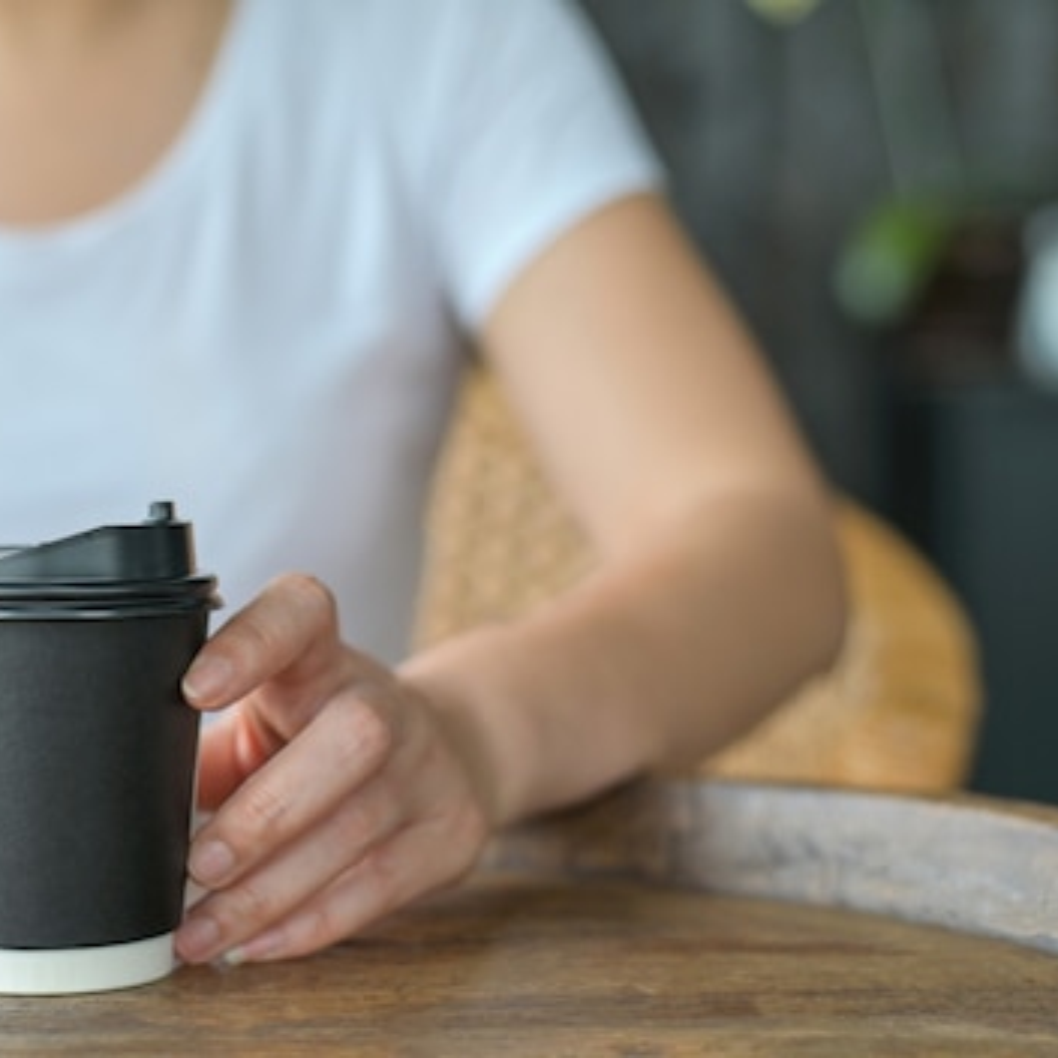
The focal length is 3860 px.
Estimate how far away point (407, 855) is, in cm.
100.0
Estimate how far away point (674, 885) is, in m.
1.103
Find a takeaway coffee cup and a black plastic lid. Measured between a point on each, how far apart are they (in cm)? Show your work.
Takeaway coffee cup: pixel (49, 749), depth ≈ 89.7 cm
Black plastic lid: pixel (55, 572), depth ≈ 88.9 cm
Difference in the image plane ≈ 4.1 cm
Depth difference = 89.7 - 88.9 = 0.8 cm
Distance = √(difference in the image plane² + depth difference²) = √(4.1² + 0.8²) = 4.2 cm
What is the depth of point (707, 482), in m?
1.256
